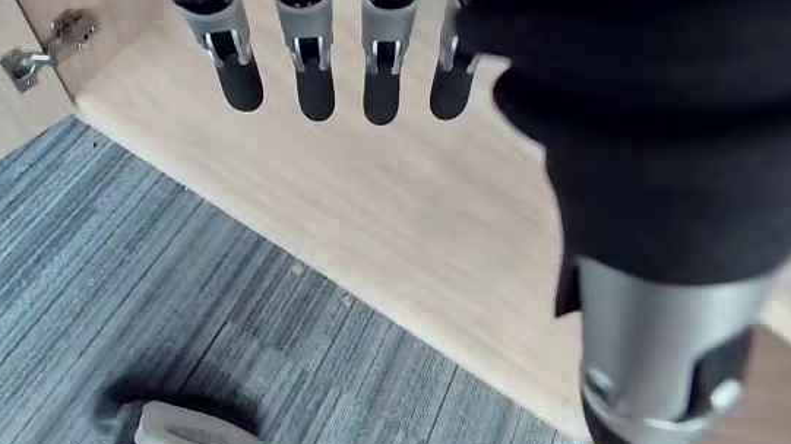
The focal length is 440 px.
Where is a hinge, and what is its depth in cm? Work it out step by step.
Position in the image: (46, 53)
Endpoints: (8, 77), (94, 16)
Apparent span = √((94 − 8)² + (77 − 16)²) = 105 px
True span ≈ 10.3 cm
Distance = focal length × true span ÷ apparent span = 440 × 10.3 ÷ 105 = 43.2 cm
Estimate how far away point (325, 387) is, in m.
0.583
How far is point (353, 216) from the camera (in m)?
0.591
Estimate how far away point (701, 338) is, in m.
0.055
